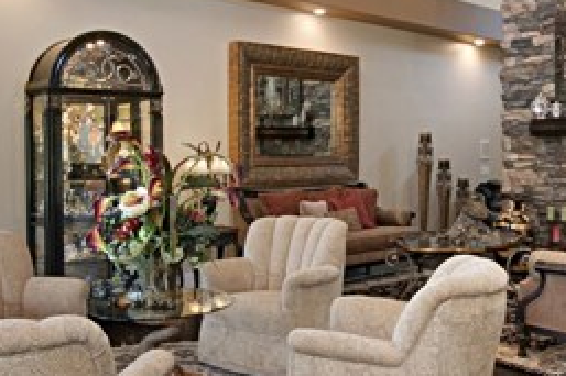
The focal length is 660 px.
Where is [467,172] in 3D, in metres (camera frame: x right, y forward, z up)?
(2.84, 10.03, 0.25)

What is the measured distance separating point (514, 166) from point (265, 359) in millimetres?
4623

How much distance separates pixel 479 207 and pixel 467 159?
423cm

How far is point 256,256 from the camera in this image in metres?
4.60

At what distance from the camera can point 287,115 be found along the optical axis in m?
7.53

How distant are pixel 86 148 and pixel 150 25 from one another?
5.03ft

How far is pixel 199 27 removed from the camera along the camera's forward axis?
6689 mm

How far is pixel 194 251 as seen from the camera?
327 cm

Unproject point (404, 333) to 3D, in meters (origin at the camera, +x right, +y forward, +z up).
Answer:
(0.46, 2.48, -0.54)

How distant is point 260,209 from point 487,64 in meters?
5.40

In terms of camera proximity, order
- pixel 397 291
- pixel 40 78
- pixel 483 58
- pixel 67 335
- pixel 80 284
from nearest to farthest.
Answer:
pixel 67 335, pixel 80 284, pixel 40 78, pixel 397 291, pixel 483 58

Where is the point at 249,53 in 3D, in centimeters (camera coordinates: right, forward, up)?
(-35, 697, 144)

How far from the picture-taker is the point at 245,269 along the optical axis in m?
4.48

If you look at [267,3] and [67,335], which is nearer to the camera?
[67,335]

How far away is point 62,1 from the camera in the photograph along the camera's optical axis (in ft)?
18.7

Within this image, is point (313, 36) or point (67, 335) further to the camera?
point (313, 36)

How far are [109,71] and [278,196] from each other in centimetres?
227

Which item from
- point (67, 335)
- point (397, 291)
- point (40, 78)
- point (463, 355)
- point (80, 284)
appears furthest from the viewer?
point (397, 291)

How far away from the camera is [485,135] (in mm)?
10267

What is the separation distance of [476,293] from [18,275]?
286 centimetres

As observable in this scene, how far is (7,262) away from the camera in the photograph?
4.07 metres

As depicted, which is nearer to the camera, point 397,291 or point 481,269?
point 481,269

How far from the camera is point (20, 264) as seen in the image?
4.12m
